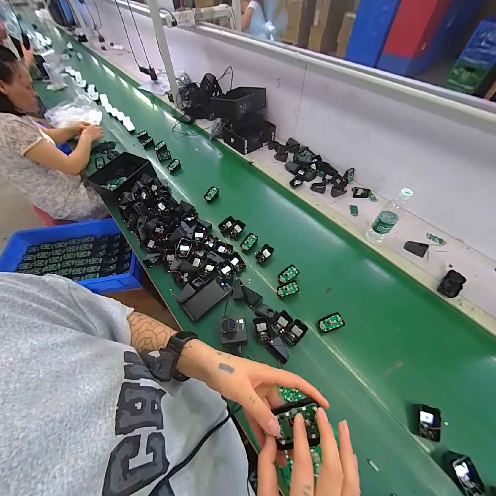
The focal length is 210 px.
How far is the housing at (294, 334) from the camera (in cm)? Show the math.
Opposite edges: (302, 322), (285, 342)
Real size ≈ 7.6 cm
Apparent size = sqrt((302 - 285)^2 + (342 - 322)^2) = 26 px
Distance from the camera = focal length * real size / apparent size = 210 * 7.6 / 26 = 61.4 cm
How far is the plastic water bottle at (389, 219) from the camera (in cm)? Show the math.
Opposite edges: (408, 188), (371, 242)
Real size ≈ 22.5 cm
Apparent size = sqrt((408 - 371)^2 + (242 - 188)^2) = 65 px
Distance from the camera = focal length * real size / apparent size = 210 * 22.5 / 65 = 72.7 cm
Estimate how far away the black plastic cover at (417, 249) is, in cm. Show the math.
Opposite edges: (405, 242), (426, 251)
Real size ≈ 8.6 cm
Apparent size = sqrt((426 - 405)^2 + (251 - 242)^2) = 23 px
Distance from the camera = focal length * real size / apparent size = 210 * 8.6 / 23 = 78.5 cm
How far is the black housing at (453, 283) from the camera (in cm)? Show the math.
Opposite edges: (460, 273), (443, 295)
Real size ≈ 9.1 cm
Apparent size = sqrt((460 - 443)^2 + (295 - 273)^2) = 28 px
Distance from the camera = focal length * real size / apparent size = 210 * 9.1 / 28 = 68.2 cm
